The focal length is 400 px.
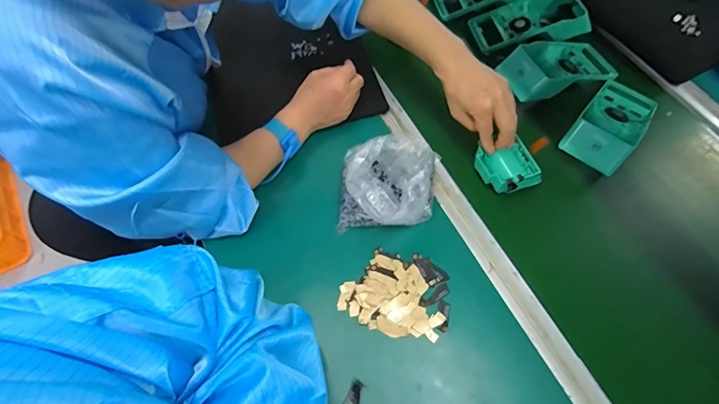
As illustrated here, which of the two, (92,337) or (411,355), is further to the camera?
(411,355)

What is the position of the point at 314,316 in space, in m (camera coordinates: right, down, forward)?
(-0.053, 0.135, 0.464)

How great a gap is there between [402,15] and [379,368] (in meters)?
0.431

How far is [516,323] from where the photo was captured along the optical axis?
0.459 meters

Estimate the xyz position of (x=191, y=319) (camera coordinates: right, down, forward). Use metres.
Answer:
(-0.115, 0.081, 0.268)

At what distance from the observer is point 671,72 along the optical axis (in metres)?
0.675

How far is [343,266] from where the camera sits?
49.3 cm

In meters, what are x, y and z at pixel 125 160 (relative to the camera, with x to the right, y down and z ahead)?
(-0.218, -0.038, 0.367)

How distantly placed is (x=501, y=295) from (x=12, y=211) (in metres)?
1.504

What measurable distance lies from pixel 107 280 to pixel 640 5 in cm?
89.2

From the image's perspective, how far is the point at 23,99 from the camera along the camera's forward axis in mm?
292

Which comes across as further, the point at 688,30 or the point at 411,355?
the point at 688,30

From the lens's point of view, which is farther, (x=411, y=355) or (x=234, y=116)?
(x=234, y=116)

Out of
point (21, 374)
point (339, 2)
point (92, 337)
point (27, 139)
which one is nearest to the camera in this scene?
point (21, 374)

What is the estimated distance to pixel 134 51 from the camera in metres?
0.344

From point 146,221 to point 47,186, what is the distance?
97 mm

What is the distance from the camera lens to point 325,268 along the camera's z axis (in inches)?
19.37

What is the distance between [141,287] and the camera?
27.5 centimetres

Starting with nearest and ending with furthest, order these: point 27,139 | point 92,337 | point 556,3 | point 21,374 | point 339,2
point 21,374 < point 92,337 < point 27,139 < point 339,2 < point 556,3

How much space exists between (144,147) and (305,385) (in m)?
0.263

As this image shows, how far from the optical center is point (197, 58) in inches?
20.24

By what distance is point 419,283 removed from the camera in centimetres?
47.9

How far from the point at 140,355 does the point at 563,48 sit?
2.366 ft
